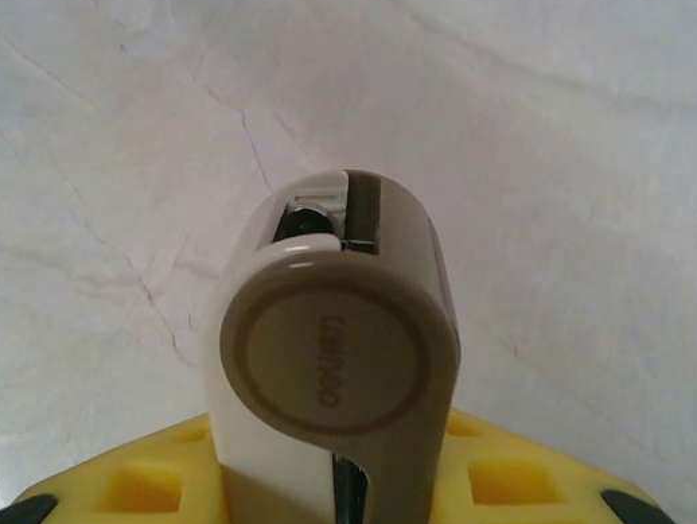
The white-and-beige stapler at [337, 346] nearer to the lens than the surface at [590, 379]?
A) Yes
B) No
A) Yes
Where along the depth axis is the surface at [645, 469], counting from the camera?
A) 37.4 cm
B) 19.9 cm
B) 19.9 cm
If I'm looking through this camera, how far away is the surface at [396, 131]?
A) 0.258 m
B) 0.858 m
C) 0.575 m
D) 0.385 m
A) 0.258 m
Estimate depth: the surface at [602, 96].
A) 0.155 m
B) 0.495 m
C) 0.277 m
C) 0.277 m
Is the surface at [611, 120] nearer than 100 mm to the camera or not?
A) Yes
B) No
B) No
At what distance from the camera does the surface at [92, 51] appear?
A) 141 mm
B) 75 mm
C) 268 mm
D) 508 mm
C) 268 mm
